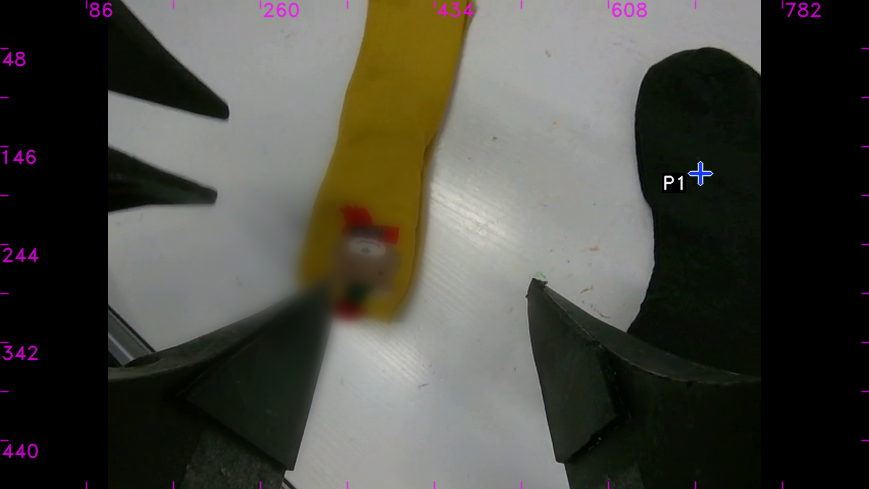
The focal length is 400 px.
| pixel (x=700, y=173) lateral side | Right. |
